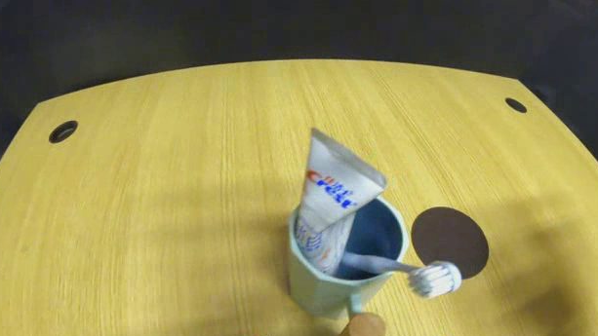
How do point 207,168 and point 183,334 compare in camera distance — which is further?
point 207,168

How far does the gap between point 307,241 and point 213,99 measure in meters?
0.379

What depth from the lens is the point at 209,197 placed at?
33.8 cm

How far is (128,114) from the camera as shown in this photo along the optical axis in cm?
45.7

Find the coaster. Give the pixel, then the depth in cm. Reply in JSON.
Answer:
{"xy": [450, 241], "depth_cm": 30.2}

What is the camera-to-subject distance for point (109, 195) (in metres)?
0.335

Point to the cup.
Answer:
(338,273)

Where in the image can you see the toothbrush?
[404, 269]

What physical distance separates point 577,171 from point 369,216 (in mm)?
511

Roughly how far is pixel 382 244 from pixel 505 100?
585 millimetres

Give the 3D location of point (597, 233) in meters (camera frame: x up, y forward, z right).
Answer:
(-0.094, 0.317, 0.471)

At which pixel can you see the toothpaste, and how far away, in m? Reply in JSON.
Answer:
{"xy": [331, 200], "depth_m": 0.154}

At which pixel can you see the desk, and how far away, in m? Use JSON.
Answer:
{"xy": [131, 248], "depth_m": 0.284}

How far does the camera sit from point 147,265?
0.891ft

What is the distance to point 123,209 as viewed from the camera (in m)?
0.320

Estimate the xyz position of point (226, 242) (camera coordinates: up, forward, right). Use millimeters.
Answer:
(-81, 295, -73)

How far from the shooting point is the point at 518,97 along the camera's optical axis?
60.8cm

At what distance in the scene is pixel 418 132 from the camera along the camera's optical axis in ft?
1.458

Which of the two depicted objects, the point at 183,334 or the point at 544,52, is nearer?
the point at 183,334

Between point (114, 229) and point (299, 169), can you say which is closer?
point (114, 229)

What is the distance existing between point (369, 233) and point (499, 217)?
21.6 centimetres

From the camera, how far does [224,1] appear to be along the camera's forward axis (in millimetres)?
431
